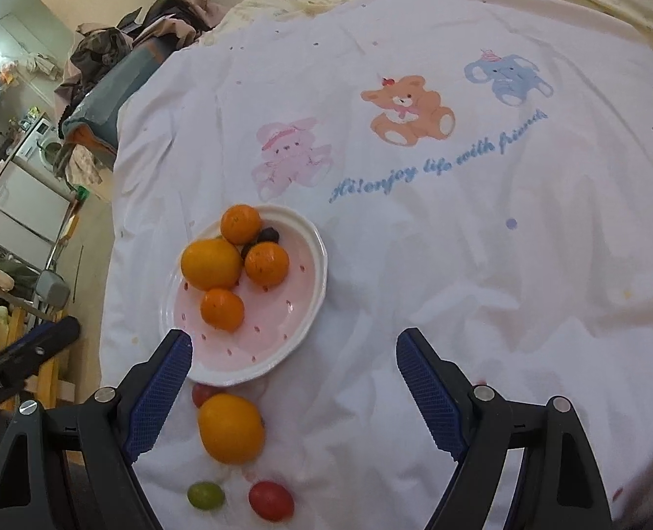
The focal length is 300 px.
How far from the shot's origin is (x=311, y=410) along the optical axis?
22.6 cm

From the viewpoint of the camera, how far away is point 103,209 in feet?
5.327

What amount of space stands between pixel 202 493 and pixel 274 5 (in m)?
1.096

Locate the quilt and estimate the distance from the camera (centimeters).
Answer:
[477, 231], 24.2 centimeters

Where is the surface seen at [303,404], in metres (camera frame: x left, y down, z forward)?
(0.017, 0.116, 0.231)

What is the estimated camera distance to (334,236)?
0.287m

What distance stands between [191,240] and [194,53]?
0.607m

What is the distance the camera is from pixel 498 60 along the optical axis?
0.306m

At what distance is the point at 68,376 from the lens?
1.062m

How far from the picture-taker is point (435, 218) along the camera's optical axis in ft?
0.861

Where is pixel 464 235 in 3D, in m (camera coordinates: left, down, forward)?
(-0.122, -0.025, 0.246)

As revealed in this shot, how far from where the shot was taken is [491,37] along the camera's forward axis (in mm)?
333

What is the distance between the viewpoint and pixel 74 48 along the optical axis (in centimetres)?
56.3

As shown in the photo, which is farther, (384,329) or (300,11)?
(300,11)

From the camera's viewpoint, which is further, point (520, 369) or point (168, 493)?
point (168, 493)

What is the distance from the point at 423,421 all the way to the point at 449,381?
0.135m

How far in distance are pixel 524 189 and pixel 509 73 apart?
0.205m

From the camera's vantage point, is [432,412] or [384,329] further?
[384,329]
